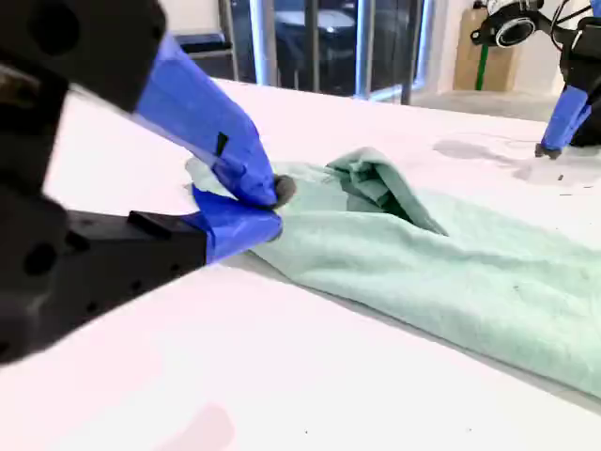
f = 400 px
Q1. Measure the straight-line distance from the spot at pixel [160, 298] to the spot at pixel [351, 434].
A: 238 mm
B: 110 mm
C: 50 mm
D: 519 mm
A1. B

Q2. How much distance separates the camera from the spot at pixel [275, 385]?
A: 148 mm
B: 267 mm
A2. A

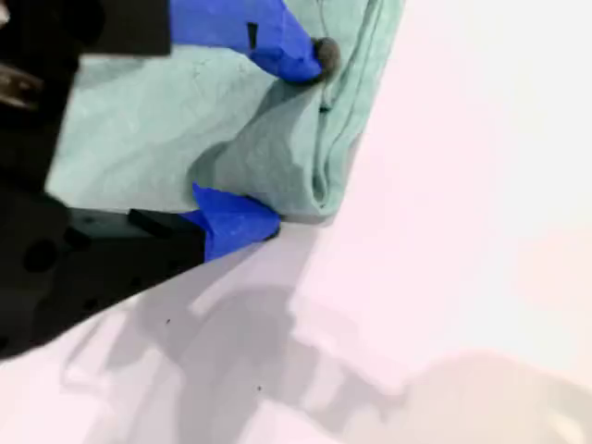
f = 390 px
Q3. Measure the straight-line distance from the spot at pixel [537, 51] to the spot at pixel [386, 376].
A: 121 mm
B: 220 mm
C: 401 mm
A3. A

Q4. How much distance separates the camera from the spot at pixel [363, 154]?
A: 238 mm
B: 144 mm
A4. B

